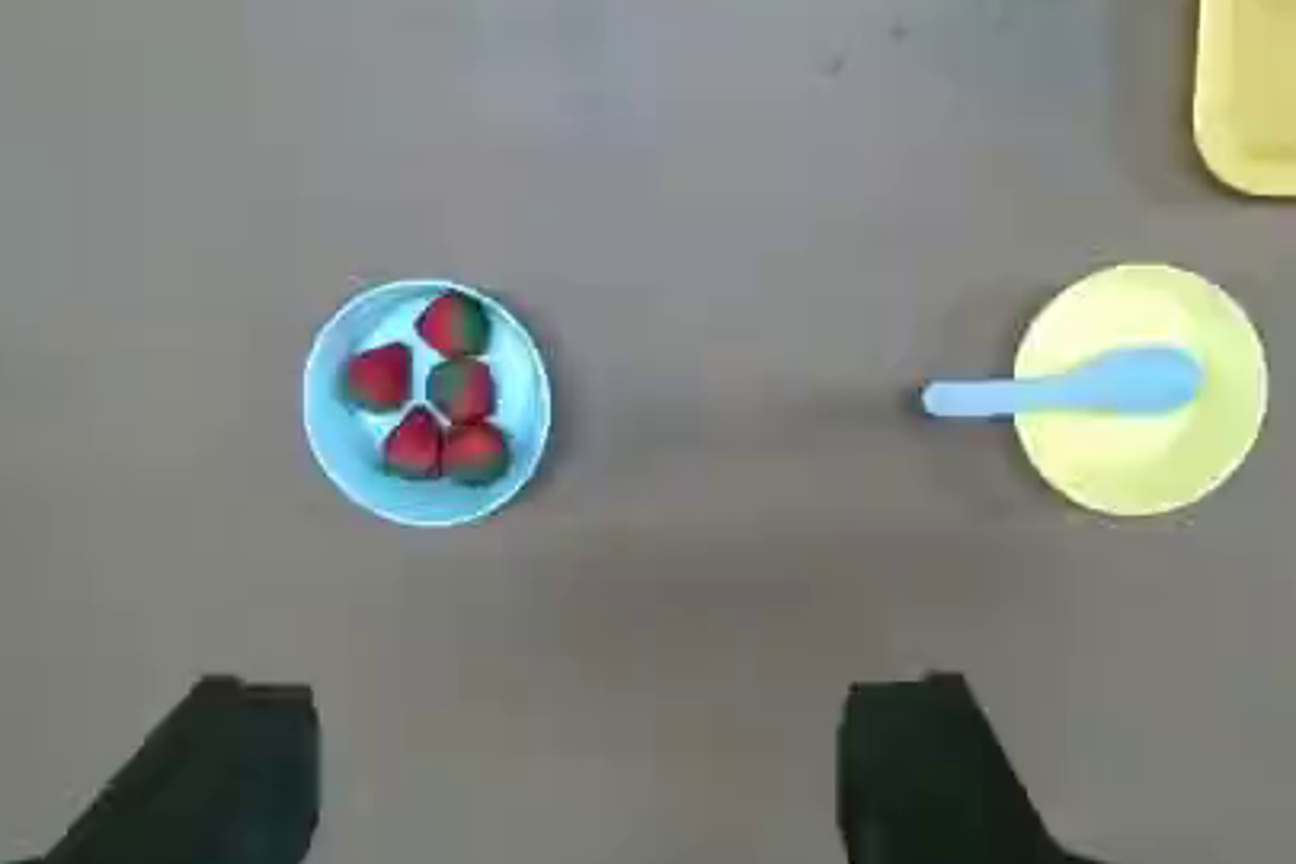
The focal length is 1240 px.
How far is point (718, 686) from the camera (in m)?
0.650
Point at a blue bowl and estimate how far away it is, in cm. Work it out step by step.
Pixel: (347, 440)
Endpoints: (427, 280), (427, 526)
Size in the image = 526 - 280 = 246 px
Physical size ≈ 12.1 cm
Distance from the camera = focal length × physical size / size in the image = 1240 × 12.1 / 246 = 61.0 cm
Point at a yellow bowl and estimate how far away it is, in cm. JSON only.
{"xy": [1121, 465], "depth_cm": 60.9}
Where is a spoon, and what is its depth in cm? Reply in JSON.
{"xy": [1137, 379], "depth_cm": 60.2}
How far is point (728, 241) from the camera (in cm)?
62.2
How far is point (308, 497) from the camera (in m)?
0.645
